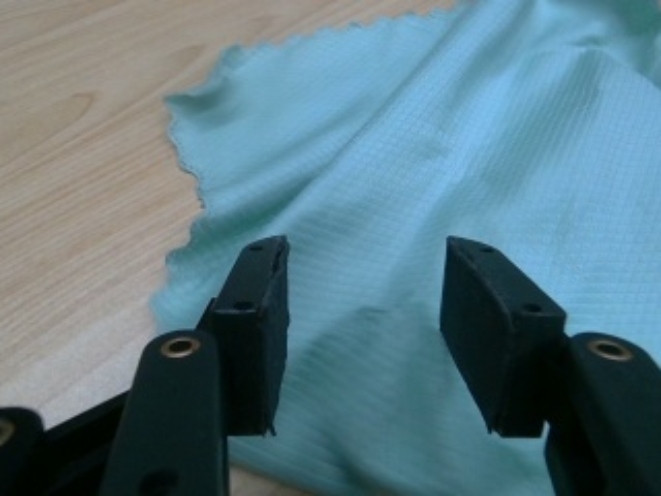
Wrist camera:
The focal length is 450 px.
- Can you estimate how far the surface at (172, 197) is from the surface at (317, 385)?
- The 3D distance between the surface at (317, 385) and the surface at (172, 197) comes to 0.088 m.
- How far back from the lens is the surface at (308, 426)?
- From the viewpoint of this photo, the surface at (308, 426) is 0.096 m away.
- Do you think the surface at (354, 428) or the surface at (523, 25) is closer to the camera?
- Checking the surface at (354, 428) against the surface at (523, 25), the one with less depth is the surface at (354, 428).
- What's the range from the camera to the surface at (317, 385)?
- In camera coordinates, the surface at (317, 385) has a depth of 0.100 m.
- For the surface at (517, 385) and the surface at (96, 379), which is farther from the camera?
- Depth comparison of the surface at (517, 385) and the surface at (96, 379): the farther is the surface at (96, 379).
